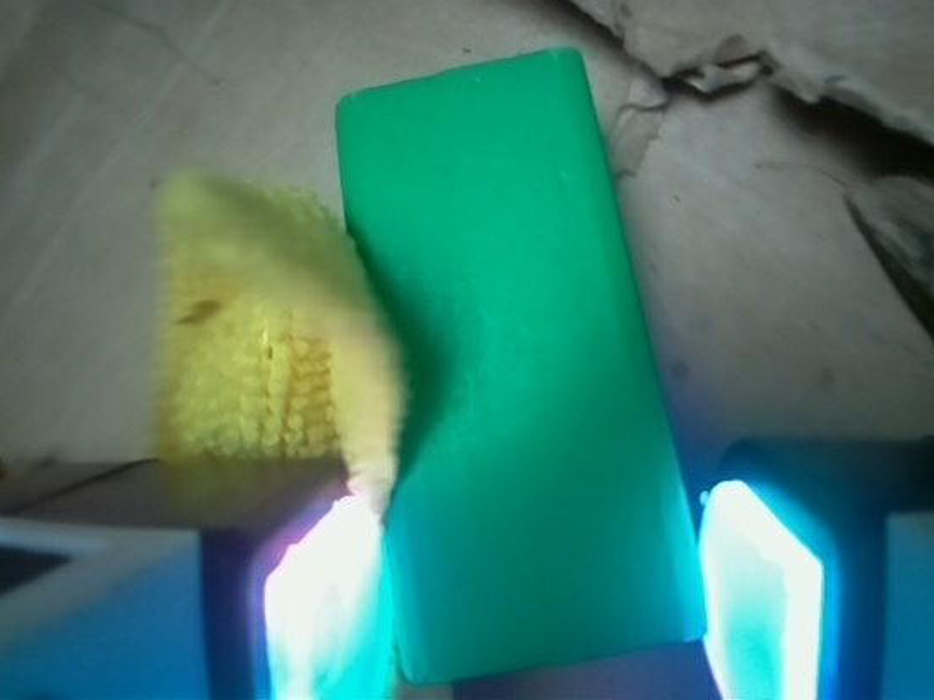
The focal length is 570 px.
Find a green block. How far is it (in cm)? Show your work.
Location: (510, 375)
Edge pixels: (461, 69), (557, 663)
Apparent span = √((557 - 461)² + (663 - 69)²) = 602 px
True span ≈ 6.8 cm
Distance from the camera = focal length × true span / apparent span = 570 × 6.8 / 602 = 6.4 cm
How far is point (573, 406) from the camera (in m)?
0.06
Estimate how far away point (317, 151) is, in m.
0.08
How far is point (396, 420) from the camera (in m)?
0.06
